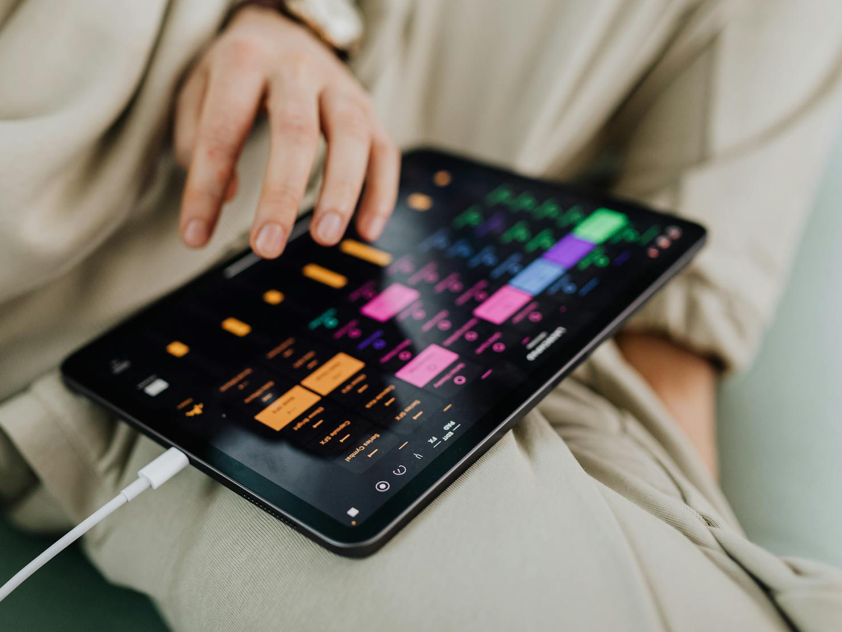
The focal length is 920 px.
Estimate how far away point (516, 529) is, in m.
0.286
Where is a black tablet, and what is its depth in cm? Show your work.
Position in the image: (382, 342)
Endpoints: (146, 433), (700, 228)
Size in the image = √((700 - 146)² + (433 - 228)²) = 591 px
Real size ≈ 22.5 cm
Distance from the camera = focal length × real size / size in the image = 920 × 22.5 / 591 = 35.0 cm
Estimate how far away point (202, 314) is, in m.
0.376
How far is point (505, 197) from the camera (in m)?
0.434
